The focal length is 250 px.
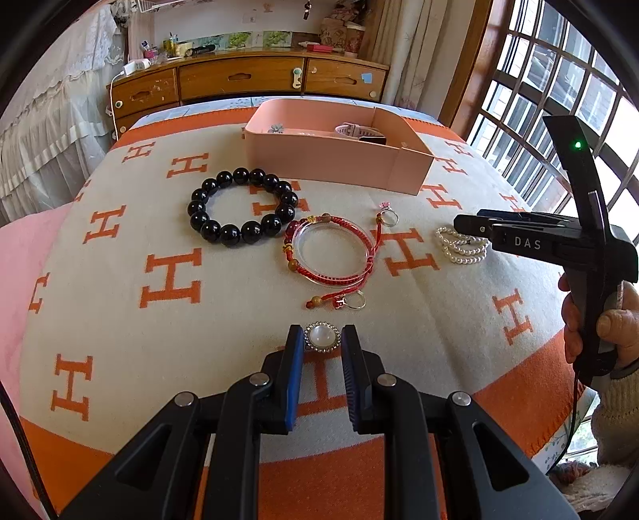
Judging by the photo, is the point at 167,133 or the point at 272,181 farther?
the point at 167,133

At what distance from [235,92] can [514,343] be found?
1.073 m

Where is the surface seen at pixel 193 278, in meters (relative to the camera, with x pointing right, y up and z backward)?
(-0.082, -0.004, -0.148)

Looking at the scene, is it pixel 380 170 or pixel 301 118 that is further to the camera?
pixel 301 118

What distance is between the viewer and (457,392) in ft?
0.208

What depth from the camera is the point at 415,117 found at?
0.435 metres

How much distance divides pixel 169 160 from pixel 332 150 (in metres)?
0.192

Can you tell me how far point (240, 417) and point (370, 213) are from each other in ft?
0.610

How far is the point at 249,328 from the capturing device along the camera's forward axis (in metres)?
0.135

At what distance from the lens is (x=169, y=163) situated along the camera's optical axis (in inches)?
8.90

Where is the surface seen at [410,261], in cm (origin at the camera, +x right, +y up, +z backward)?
(7.1, 0.8, -17.9)

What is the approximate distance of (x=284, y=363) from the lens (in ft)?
0.289

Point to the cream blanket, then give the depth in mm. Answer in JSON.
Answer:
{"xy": [171, 281], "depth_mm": 144}

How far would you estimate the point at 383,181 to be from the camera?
22.2 centimetres

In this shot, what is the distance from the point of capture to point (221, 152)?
0.796 ft

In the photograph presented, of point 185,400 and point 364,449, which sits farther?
point 364,449

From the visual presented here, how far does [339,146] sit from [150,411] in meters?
0.237

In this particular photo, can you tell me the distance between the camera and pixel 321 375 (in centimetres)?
12.5
